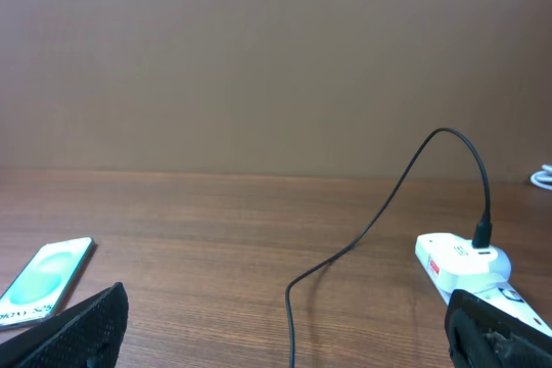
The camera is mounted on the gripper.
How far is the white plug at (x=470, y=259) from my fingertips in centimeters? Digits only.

27.7

